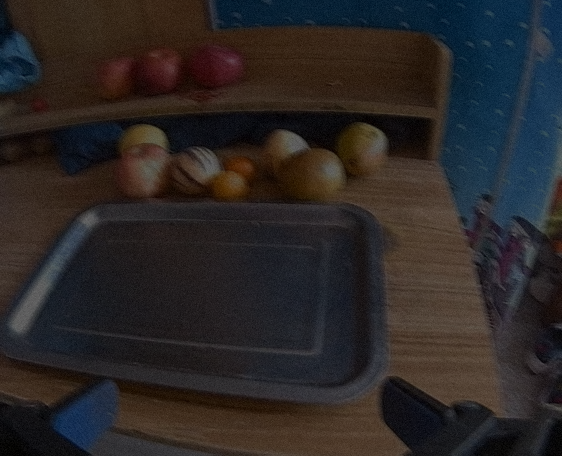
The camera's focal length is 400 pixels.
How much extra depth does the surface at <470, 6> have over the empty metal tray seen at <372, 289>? 121 millimetres.
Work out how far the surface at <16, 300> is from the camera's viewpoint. 295 millimetres.
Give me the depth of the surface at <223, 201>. 385 millimetres.
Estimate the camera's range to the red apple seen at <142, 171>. 396 millimetres.
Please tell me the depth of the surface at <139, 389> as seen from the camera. 243 millimetres.
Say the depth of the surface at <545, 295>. 1150 millimetres.
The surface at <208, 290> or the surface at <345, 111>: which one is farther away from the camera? The surface at <345, 111>.
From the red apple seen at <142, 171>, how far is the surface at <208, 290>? 159 millimetres.
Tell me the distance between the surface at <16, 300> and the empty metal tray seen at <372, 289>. 298 millimetres.
